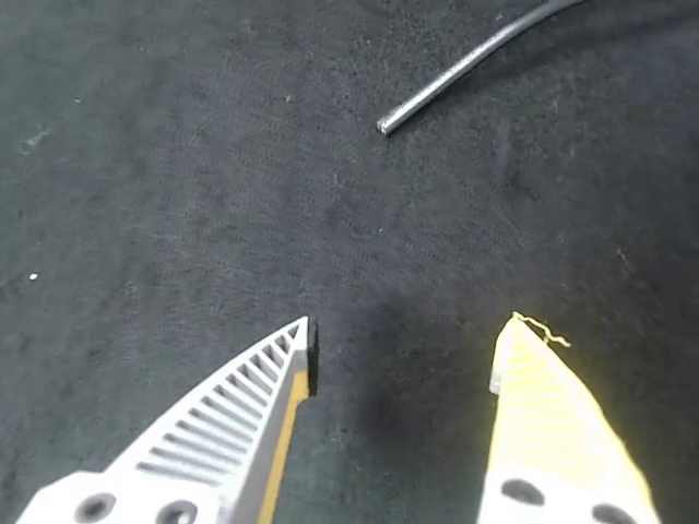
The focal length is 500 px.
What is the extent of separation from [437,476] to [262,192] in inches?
3.88

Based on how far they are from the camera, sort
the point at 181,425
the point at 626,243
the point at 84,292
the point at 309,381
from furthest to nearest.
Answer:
the point at 84,292, the point at 626,243, the point at 309,381, the point at 181,425

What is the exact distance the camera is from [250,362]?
10.7cm

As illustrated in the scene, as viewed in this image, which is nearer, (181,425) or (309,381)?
(181,425)

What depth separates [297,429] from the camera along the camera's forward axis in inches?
5.66

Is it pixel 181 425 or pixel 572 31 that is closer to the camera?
pixel 181 425

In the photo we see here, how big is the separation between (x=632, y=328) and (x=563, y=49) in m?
0.086

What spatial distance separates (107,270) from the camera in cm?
16.4

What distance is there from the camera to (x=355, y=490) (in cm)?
13.8

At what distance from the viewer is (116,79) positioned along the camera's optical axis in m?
0.178

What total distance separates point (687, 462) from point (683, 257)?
0.054 metres

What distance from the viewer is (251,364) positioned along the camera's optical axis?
0.352 feet

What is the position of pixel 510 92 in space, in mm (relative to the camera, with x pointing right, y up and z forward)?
(53, 50, 154)

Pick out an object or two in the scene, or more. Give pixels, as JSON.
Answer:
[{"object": "black cable", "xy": [384, 126]}]

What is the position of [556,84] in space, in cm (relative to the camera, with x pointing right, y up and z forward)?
(6.6, 5.2, 15.2)

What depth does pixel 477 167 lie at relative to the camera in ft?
0.495

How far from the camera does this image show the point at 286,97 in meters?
0.166

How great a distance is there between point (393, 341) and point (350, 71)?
0.291 ft
